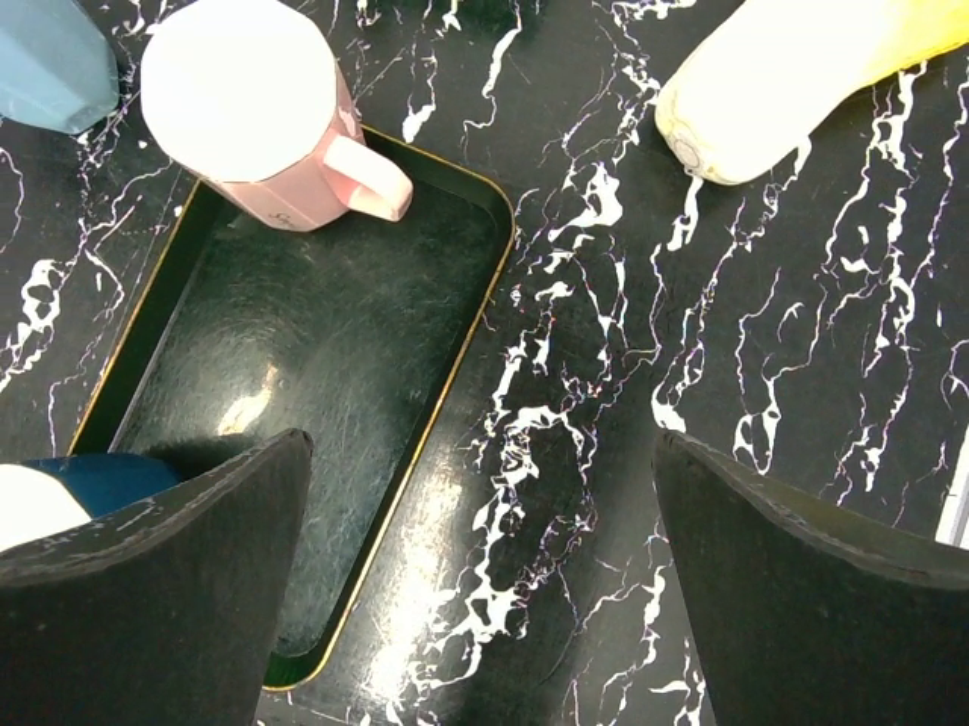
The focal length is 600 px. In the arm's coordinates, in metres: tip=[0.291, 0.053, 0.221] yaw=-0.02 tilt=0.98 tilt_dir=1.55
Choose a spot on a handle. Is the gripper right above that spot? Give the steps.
Handle: pixel (374, 188)
Where the gripper would land: (486, 438)
Offset right in the picture ≈ -0.048 m
Offset up in the picture ≈ 0.110 m
Picture right, in the arm's axes = (cos(yaw), sin(yaw)) = (cos(-0.02), sin(-0.02)) = (1.000, -0.020)
Picture up, in the arm's axes = (-sin(yaw), cos(yaw)) = (0.020, 1.000)
Move = offset right × picture right + offset up × picture up = -0.048 × (1.000, -0.020) + 0.110 × (0.020, 1.000) = (-0.046, 0.111) m
Goal = tip + move = (0.291, 0.053) + (-0.046, 0.111) = (0.245, 0.164) m
Distance to move = √((-0.046)² + 0.111²) = 0.120 m
Lined up (within 0.02 m)? 0.120 ≥ 0.02, so no
